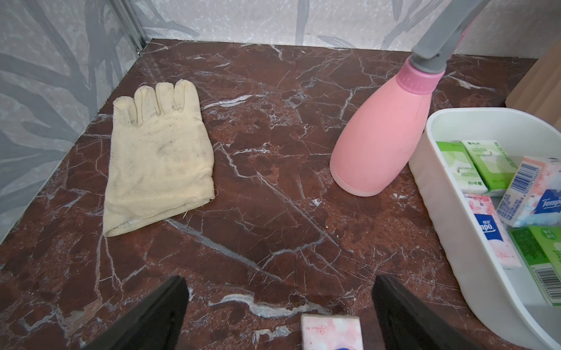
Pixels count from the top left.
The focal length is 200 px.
1. The pink spray bottle at [380, 135] gets reached by a sideways scan starting at the image centre if the scan goes which way, left or right?
right
2. Would cropping away the left half of this picture keep the glove in view?
no
3. Which direction, as seen by the camera, would carry the pink packet at [480, 202] toward the glove rather than away from it: right or left?
left
4. Which direction, right or left, would a camera pan that heads away from the green packet at [495, 165]?
left
5. Which sideways nudge to the pink spray bottle at [380, 135] is the risky one with the green packet at [495, 165] nearby, right or left from the camera's view?
right
6. To centre the pink packet at [480, 202] in the shot, which way should the camera pan, left or right?
right
